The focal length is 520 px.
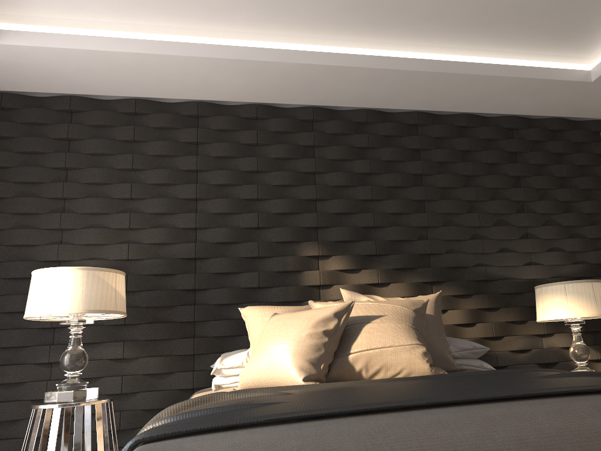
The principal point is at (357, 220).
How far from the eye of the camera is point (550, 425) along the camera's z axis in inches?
53.5

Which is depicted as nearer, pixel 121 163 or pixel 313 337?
pixel 313 337

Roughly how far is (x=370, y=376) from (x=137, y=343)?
5.21ft

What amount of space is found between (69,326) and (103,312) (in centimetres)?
73

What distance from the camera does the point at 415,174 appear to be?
380 cm

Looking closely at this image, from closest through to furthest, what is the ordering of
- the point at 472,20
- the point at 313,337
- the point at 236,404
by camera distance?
the point at 236,404 < the point at 313,337 < the point at 472,20

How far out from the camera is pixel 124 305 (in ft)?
8.84

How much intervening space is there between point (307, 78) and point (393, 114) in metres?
0.81

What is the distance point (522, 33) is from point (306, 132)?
1.58 m

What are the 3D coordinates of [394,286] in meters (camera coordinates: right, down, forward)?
(0.25, 0.45, 3.55)

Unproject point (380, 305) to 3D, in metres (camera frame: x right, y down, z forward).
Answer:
(0.11, 0.43, 2.58)

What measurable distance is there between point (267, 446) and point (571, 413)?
2.71 feet

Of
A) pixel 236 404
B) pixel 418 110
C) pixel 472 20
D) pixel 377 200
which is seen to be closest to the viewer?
pixel 236 404

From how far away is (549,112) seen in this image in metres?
4.09

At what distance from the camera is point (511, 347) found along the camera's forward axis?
361cm

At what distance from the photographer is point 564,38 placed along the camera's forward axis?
3.41 m

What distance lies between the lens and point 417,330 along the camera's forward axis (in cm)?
249

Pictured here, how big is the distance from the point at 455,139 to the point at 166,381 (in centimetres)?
261

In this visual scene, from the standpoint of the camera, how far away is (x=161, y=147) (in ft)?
11.2

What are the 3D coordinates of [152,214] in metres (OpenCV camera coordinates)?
(-1.32, -0.04, 3.33)

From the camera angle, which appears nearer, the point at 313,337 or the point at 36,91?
the point at 313,337

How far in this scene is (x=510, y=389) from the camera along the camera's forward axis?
1591 millimetres

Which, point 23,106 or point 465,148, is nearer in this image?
point 23,106
